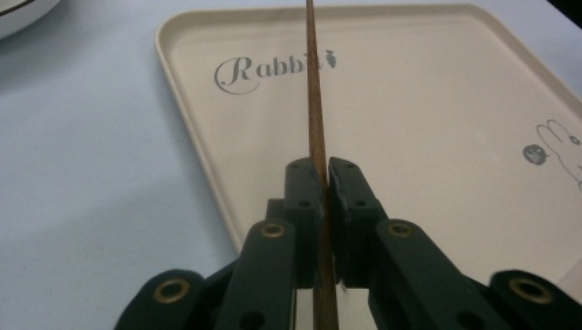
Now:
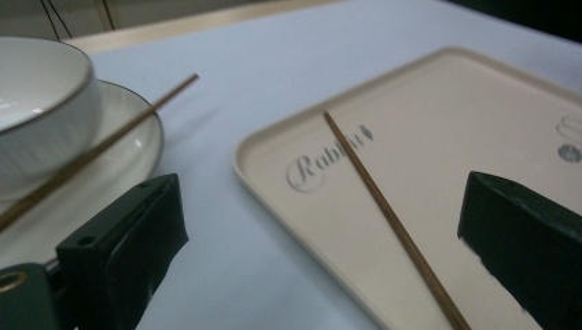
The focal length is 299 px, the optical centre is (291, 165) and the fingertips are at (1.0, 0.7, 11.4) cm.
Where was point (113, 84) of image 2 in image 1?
out of view
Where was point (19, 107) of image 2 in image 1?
out of view
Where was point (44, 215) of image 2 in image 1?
out of view
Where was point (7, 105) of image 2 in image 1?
out of view
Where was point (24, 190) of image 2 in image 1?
out of view
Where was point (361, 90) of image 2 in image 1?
[348, 14]
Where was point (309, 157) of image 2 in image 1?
[252, 61]
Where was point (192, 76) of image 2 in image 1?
out of view
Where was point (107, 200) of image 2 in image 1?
out of view
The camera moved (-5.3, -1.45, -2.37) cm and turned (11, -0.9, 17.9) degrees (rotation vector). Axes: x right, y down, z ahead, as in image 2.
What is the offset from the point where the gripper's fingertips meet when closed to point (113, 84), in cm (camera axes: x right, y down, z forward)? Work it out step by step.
In image 1: out of view, so can't triangulate
Estimated depth ≈ 23.6 cm
Right of the camera ≈ -14.2 cm
Down from the camera ≈ -6.4 cm
From the fingertips = (right, down, depth) − fingertips = (-14.2, -6.4, 23.6) − (1.0, 0.7, 11.4) = (-15.2, -7.1, 12.2) cm
If I closed now, would that point be between the fingertips? no
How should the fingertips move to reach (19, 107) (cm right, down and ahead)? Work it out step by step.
In image 1: out of view, so can't triangulate
Estimated depth ≈ 19.5 cm
Right of the camera ≈ -17.9 cm
Down from the camera ≈ -3.8 cm
From the fingertips = (right, down, depth) − fingertips = (-17.9, -3.8, 19.5) − (1.0, 0.7, 11.4) = (-18.9, -4.5, 8.1) cm
If I closed now, would that point be between the fingertips? no
